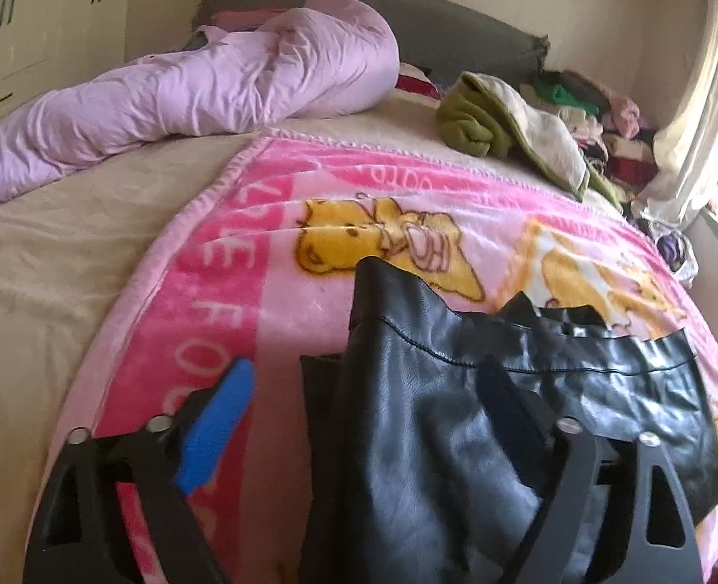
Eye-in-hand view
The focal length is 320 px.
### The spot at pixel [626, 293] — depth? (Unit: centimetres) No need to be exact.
Roughly 39 centimeters.

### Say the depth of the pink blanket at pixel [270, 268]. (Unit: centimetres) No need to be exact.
Roughly 28 centimeters.

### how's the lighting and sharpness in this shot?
it's lit by soft daylight from the right, and the picture looks a bit soft and grainy.

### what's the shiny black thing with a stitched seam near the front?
a leather-look garment

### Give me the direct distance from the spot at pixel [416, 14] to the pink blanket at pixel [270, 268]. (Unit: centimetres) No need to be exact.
Roughly 184 centimeters.

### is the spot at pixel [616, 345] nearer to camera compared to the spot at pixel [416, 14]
Yes.

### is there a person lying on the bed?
no, nobody's there

